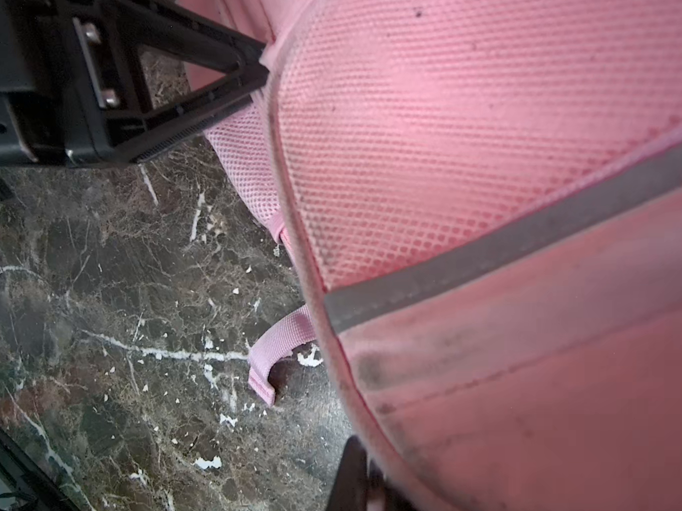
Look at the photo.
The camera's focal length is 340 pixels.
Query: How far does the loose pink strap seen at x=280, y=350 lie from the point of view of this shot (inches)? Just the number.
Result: 9.2
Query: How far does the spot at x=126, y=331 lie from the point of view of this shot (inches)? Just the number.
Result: 13.5
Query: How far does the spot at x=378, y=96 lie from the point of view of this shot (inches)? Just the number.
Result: 4.2
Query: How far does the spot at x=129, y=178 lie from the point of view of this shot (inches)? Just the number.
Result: 13.3
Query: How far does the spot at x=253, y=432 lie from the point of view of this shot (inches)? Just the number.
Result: 10.1
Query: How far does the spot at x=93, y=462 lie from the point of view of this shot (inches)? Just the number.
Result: 14.8
